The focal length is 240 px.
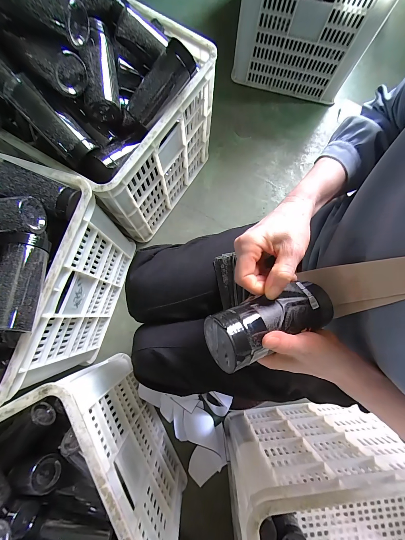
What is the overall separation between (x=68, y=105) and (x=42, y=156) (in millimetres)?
110

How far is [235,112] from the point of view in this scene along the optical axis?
887mm

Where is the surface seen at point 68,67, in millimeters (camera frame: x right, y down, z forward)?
(-223, -337, 399)

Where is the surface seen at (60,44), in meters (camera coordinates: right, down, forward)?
(-0.231, -0.368, 0.391)

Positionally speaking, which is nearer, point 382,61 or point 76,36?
point 76,36

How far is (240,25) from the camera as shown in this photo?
77.4cm

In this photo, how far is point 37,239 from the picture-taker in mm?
397

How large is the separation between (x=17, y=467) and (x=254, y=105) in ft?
4.130

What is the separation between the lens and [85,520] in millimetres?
489

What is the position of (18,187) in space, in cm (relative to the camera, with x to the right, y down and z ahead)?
(-32.8, -14.7, 42.9)

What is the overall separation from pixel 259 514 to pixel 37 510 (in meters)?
0.456

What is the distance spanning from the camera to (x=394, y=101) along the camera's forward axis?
0.996 ft

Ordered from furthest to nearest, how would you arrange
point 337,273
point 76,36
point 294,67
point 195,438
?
1. point 294,67
2. point 195,438
3. point 76,36
4. point 337,273

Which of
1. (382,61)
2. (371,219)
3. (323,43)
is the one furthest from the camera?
(382,61)

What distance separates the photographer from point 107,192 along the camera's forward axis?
1.542 ft

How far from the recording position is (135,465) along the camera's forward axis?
1.591 ft

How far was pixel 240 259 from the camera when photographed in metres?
0.275

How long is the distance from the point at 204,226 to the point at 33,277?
0.533 meters

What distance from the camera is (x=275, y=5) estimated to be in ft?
2.262

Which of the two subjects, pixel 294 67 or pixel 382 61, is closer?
pixel 294 67

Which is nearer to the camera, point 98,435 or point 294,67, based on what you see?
point 98,435

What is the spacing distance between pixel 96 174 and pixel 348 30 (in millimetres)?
842

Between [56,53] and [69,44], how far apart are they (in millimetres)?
27
